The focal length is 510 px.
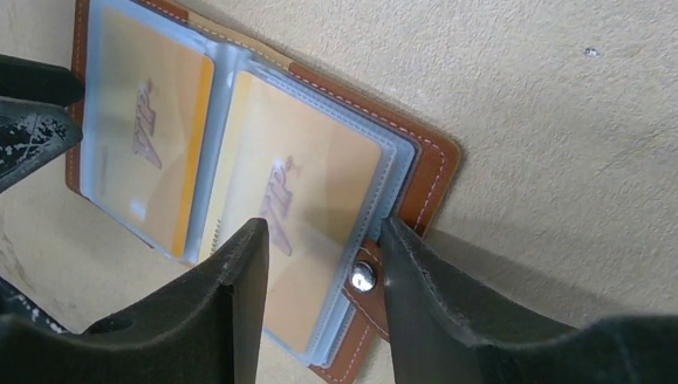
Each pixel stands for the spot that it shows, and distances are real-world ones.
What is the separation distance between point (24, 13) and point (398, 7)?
0.189m

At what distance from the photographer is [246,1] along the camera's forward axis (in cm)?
16.0

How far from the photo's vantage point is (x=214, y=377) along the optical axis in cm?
7.8

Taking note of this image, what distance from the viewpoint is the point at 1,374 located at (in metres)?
0.033

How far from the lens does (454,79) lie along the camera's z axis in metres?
0.133

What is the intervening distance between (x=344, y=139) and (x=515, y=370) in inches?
4.08

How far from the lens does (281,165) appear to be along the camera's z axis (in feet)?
0.524

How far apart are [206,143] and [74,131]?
0.041m

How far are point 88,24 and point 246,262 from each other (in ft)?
0.450

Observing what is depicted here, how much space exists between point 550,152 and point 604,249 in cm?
2.8

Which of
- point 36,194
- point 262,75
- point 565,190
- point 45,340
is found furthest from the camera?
point 36,194

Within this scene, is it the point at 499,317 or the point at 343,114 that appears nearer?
the point at 499,317

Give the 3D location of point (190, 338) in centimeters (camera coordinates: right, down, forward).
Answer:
(-2.0, 1.9, 6.7)

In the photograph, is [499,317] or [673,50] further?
[673,50]

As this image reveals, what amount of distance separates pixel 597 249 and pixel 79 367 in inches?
4.78

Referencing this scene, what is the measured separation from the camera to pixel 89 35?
19.1cm

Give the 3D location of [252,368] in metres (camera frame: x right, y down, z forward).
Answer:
(-0.020, 0.040, 0.116)

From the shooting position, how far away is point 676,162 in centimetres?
11.3

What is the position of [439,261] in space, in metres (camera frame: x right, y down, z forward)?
(0.021, 0.015, 0.108)

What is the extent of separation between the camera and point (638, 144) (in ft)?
0.378

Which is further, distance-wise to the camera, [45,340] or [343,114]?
[343,114]

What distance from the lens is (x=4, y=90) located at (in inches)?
7.30

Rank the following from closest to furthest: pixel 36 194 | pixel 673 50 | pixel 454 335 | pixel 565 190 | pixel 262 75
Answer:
pixel 454 335, pixel 673 50, pixel 565 190, pixel 262 75, pixel 36 194
